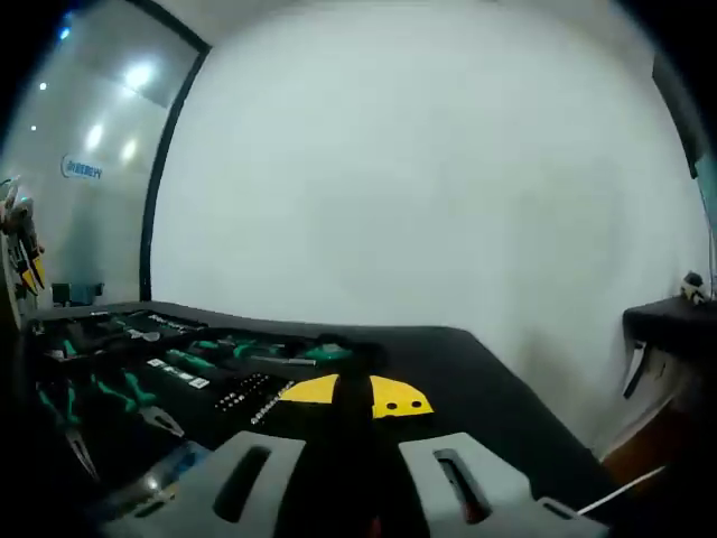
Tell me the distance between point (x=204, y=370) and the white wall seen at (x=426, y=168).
~61.0 centimetres.
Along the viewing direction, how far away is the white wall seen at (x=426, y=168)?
~54.9 centimetres.
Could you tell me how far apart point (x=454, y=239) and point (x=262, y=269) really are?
~52.5 centimetres.
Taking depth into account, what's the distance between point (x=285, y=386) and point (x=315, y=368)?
~5.1 centimetres.
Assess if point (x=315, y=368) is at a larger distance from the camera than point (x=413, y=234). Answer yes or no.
No.
